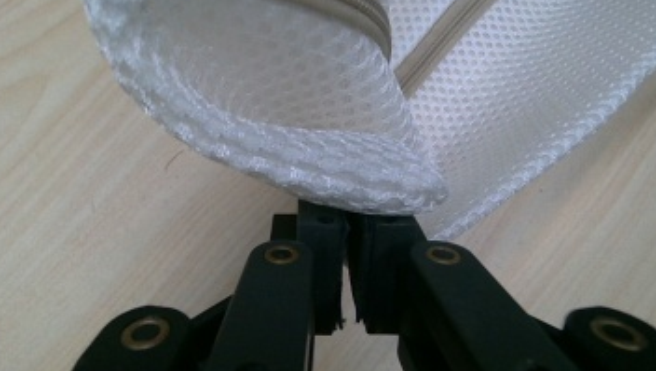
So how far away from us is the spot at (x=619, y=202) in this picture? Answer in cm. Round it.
16cm
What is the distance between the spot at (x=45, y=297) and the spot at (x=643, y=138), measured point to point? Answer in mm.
231mm
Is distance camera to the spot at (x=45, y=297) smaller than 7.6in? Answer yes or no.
yes
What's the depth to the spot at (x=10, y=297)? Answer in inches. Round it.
5in
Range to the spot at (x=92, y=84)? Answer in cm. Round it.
15cm
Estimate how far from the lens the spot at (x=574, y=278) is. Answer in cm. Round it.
15cm
